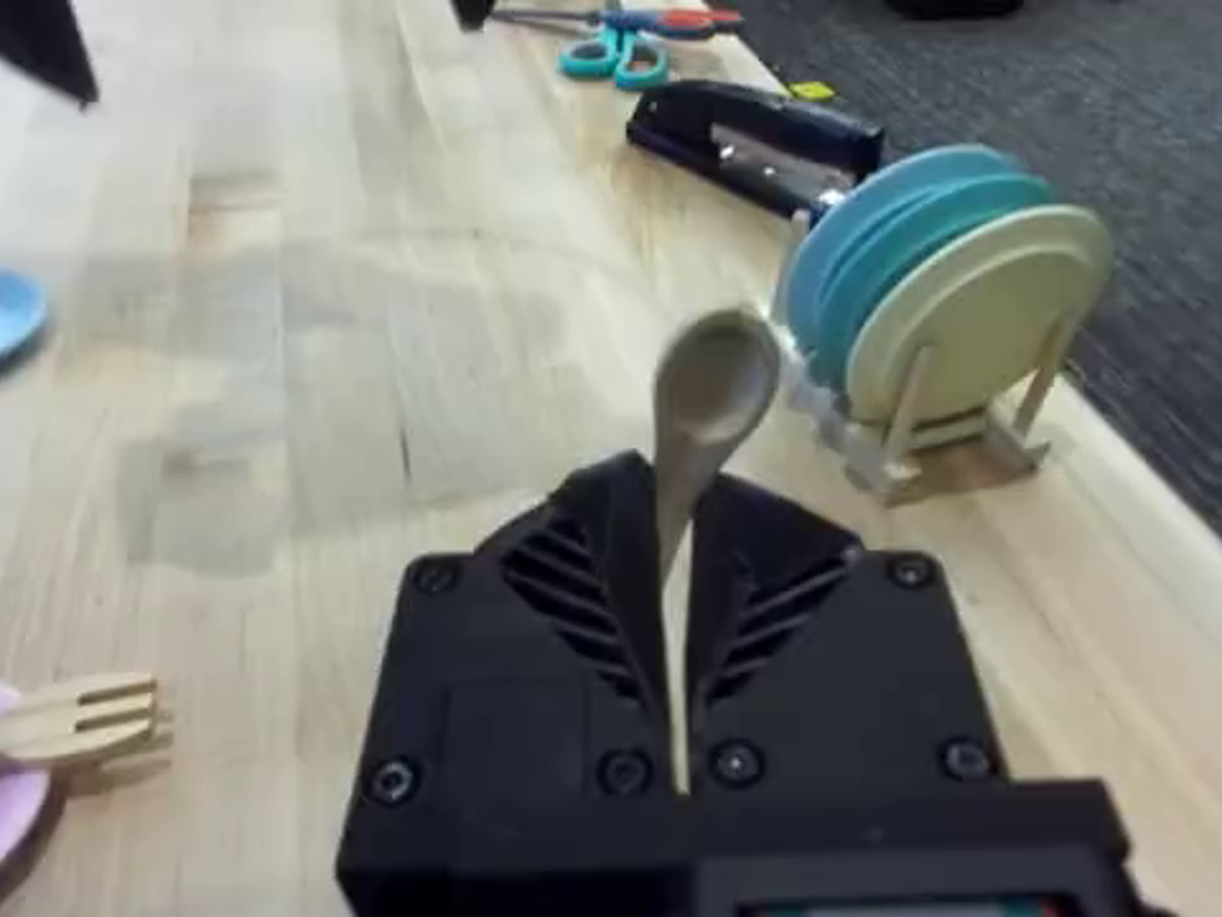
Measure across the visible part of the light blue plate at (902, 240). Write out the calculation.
True size ≈ 9.3 cm
Edges: (814, 342), (1006, 174)
Size in pixels = √((1006 − 814)² + (342 − 174)²) = 255 px
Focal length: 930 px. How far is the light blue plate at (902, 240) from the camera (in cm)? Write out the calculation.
Depth = focal length × true size / size in pixels = 930 × 9.3 / 255 = 33.9 cm
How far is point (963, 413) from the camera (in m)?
0.40
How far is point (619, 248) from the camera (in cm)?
51.8
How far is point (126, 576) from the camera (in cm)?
31.8
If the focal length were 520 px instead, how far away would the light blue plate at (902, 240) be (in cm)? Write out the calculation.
Depth = focal length × true size / size in pixels = 520 × 9.3 / 255 = 19.0 cm
